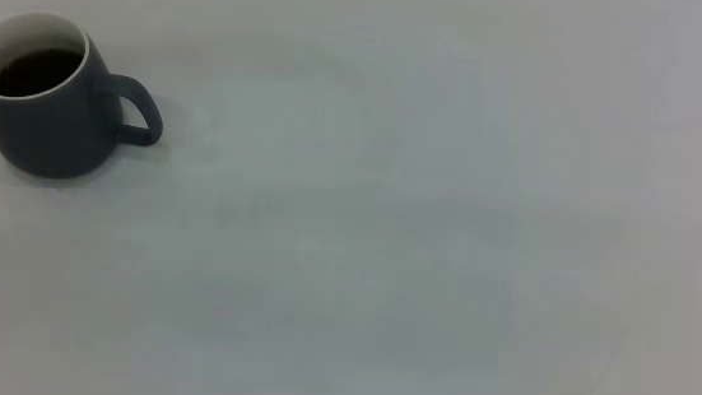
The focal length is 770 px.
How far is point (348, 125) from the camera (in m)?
0.611
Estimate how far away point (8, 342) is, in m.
0.524
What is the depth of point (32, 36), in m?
0.548
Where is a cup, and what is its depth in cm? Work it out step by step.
Pixel: (46, 96)
Edges: (26, 14), (94, 169)
Apparent size = √((94 - 26)² + (169 - 14)²) = 169 px
True size ≈ 11.7 cm
Distance = focal length × true size / apparent size = 770 × 11.7 / 169 = 53.3 cm
